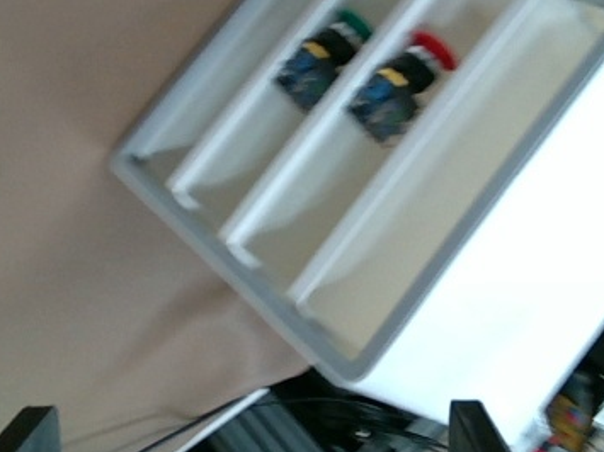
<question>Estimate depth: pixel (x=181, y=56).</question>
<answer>About 52.3 centimeters from the camera.</answer>
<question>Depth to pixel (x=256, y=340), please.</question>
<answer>Maybe 81.1 centimeters.</answer>
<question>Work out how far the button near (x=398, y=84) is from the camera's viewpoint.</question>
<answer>Depth: 43.5 centimeters.</answer>
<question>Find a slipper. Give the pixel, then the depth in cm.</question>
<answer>There isn't a slipper in this view.</answer>
